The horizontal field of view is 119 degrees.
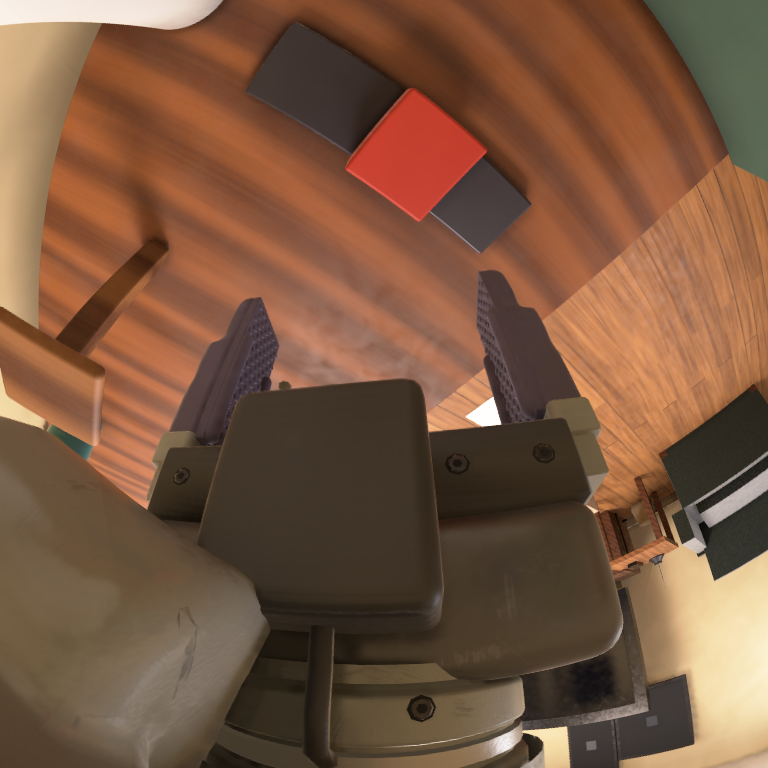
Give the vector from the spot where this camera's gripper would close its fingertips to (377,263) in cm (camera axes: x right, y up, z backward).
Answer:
(0.1, 5.1, -9.1)

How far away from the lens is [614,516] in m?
2.696

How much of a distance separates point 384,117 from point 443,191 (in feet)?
0.162

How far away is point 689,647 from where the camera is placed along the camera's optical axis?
175.6 cm

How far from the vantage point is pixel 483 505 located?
62mm

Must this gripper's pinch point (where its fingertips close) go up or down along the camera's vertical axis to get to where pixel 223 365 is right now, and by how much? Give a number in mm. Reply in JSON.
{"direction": "down", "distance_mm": 26}

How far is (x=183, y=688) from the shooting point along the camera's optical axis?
0.020 meters

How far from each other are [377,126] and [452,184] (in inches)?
1.91

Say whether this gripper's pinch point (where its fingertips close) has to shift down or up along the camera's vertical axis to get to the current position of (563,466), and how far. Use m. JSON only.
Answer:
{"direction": "down", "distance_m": 0.048}

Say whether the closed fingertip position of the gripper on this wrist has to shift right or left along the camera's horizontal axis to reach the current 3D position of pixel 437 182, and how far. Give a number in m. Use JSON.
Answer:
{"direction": "right", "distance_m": 0.033}

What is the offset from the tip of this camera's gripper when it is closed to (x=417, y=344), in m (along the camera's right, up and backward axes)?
(0.033, 0.000, -0.143)

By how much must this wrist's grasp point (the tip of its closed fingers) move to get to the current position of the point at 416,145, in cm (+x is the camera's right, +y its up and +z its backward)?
(2.1, 8.4, 0.1)

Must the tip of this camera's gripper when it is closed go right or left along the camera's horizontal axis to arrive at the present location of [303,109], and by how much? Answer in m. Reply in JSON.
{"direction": "left", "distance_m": 0.039}

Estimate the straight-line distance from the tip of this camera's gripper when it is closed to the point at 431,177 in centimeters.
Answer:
7.9

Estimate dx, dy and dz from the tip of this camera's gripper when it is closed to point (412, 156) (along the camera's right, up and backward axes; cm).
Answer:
(1.9, 8.0, -0.3)

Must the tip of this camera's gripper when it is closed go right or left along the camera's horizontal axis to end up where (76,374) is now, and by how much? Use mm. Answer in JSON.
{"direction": "left", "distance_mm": 127}

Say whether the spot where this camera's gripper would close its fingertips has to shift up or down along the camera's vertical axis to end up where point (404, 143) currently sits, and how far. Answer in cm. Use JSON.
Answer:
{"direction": "up", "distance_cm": 8.5}

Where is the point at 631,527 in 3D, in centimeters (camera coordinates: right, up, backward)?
(241.0, -139.7, -284.0)

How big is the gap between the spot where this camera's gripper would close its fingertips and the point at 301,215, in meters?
0.111

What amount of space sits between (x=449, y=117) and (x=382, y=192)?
2.06 inches
